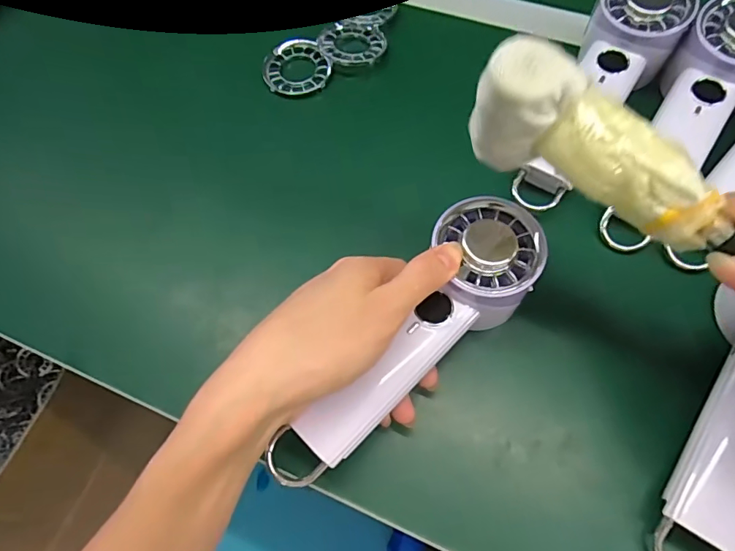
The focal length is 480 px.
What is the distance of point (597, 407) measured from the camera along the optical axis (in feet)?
0.983

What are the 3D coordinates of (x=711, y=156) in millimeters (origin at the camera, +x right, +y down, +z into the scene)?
(233, -81, 327)

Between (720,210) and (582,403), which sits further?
(582,403)

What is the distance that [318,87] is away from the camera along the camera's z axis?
15.66 inches

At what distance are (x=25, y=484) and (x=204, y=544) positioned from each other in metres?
0.516

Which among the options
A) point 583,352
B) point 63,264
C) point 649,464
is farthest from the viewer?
point 63,264

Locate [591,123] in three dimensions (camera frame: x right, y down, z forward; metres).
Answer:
(0.091, -0.062, 0.197)

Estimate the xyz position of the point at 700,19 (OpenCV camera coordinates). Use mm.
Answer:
(226, -174, 328)

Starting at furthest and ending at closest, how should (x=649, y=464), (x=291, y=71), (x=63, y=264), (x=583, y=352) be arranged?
(x=63, y=264)
(x=291, y=71)
(x=583, y=352)
(x=649, y=464)

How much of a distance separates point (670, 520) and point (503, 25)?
0.382 m

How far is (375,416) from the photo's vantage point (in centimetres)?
26.1

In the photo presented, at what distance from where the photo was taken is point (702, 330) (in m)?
0.287

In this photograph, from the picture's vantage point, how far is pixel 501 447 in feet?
0.994

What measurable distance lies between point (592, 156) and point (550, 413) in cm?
17.3

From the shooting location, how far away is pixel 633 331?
0.305 metres

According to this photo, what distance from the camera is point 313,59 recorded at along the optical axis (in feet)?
1.354

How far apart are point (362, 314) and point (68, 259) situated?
1.655 ft

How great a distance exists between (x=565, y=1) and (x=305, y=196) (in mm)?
507

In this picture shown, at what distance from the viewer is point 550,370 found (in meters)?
0.312

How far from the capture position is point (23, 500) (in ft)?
1.920

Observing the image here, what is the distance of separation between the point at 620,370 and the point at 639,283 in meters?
0.057

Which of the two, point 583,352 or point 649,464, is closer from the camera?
point 649,464
